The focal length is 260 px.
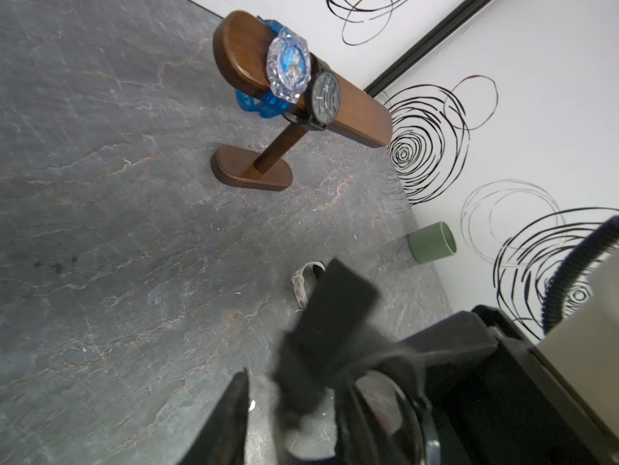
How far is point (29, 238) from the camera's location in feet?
0.569

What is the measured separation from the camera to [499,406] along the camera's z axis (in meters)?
0.126

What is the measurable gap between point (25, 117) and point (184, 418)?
0.265 m

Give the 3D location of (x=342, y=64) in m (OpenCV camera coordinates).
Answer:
(0.083, -0.416, 0.700)

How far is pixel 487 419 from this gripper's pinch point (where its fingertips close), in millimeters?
102

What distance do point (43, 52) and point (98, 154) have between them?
98 mm

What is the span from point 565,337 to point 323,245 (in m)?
0.309

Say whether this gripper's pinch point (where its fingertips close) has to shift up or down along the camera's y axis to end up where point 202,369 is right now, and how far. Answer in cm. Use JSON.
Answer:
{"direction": "down", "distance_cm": 6.6}

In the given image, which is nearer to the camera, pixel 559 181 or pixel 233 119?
pixel 233 119

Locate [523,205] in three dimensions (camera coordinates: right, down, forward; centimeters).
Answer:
(50.6, -6.0, 66.3)

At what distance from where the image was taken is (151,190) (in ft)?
0.814

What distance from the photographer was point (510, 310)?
698 millimetres

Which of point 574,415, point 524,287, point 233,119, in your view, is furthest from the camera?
point 524,287

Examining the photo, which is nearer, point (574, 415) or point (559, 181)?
point (574, 415)

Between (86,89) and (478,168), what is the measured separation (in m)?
0.804

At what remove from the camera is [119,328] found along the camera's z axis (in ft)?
0.639

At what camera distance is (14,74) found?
0.197m

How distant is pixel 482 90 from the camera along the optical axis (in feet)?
2.259

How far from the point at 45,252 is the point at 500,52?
2.977 feet

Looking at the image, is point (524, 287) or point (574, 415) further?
point (524, 287)

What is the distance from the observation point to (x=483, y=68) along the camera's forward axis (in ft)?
2.241

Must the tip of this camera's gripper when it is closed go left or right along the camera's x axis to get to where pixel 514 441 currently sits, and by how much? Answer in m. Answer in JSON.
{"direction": "right", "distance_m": 0.095}

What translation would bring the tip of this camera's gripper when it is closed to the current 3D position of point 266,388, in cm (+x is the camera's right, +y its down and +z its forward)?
(-3.9, 10.1, 17.4)

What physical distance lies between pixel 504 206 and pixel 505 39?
366mm

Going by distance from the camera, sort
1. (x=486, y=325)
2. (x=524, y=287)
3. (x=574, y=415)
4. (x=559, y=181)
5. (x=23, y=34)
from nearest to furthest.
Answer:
(x=574, y=415) → (x=486, y=325) → (x=23, y=34) → (x=559, y=181) → (x=524, y=287)

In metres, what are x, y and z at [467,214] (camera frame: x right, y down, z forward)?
(0.419, -0.044, 0.734)

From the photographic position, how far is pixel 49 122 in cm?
20.4
